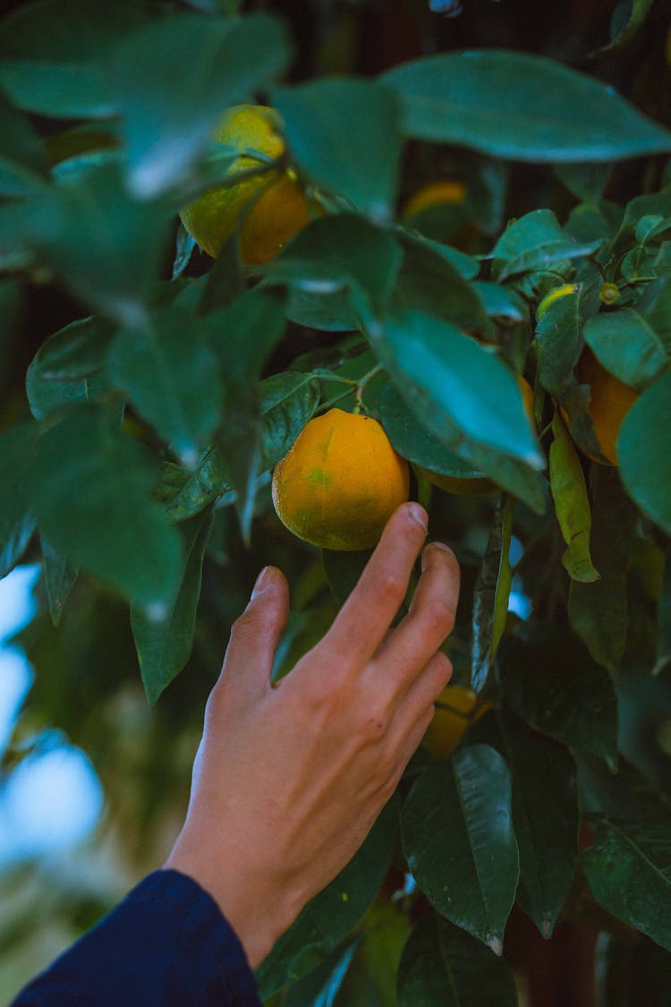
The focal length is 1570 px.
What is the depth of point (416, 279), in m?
0.55
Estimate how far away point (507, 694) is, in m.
0.85
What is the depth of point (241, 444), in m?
0.56
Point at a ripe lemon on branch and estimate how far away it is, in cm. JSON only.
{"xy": [252, 193], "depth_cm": 65.5}
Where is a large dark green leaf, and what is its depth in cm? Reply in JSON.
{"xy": [538, 814], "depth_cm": 80.1}
